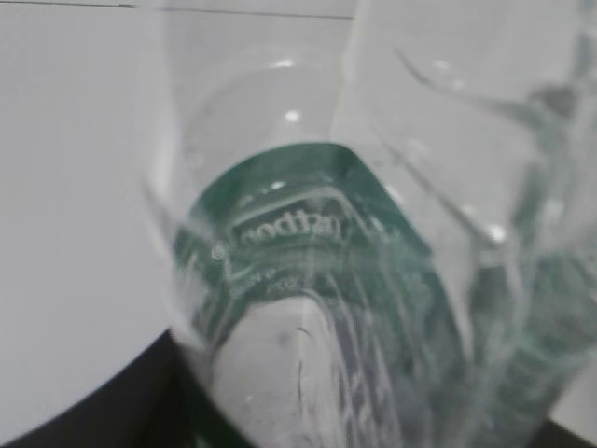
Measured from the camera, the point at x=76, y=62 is 31.0 centimetres away.
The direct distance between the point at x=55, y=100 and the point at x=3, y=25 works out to 8.6 centimetres.
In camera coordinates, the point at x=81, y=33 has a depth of 32.5 centimetres.
